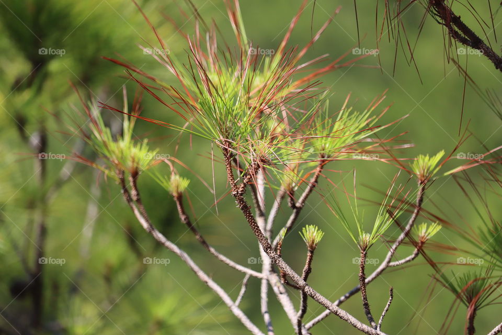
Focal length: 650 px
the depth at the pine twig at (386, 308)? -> roughly 69.3 centimeters
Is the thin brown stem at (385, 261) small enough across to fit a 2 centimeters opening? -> yes
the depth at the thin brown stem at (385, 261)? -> roughly 77.6 centimeters
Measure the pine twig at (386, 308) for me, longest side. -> roughly 4.7 centimeters
